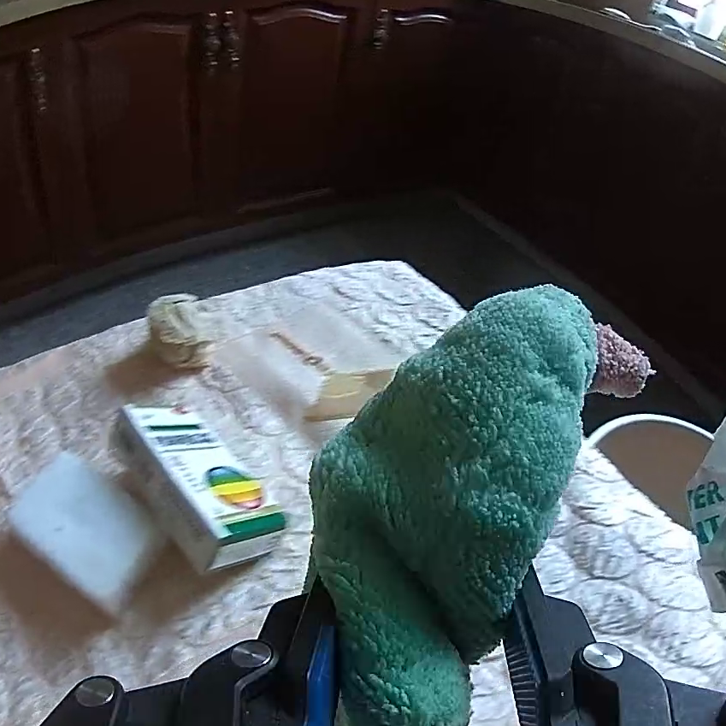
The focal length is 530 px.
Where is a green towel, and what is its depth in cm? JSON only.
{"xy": [439, 492], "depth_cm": 9.0}
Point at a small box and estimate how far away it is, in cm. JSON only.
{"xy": [210, 504], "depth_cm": 23.3}
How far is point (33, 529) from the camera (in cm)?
21.8
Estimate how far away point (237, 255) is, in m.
1.344
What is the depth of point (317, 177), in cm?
135.6
